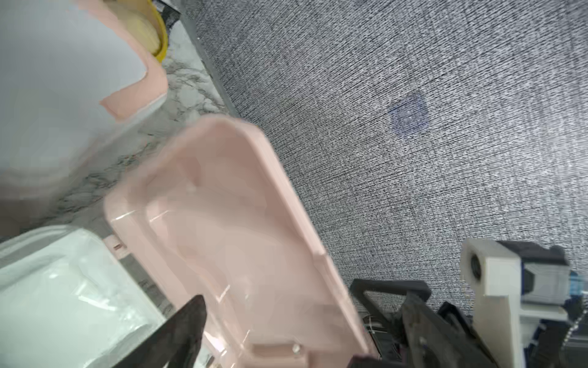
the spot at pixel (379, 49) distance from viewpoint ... 37.7 cm
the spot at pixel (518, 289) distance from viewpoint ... 11.8 cm
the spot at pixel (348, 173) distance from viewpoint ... 50.0 cm
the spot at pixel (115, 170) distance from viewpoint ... 27.7 cm
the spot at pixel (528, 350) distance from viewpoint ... 12.7 cm
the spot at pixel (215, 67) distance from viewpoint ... 53.1 cm
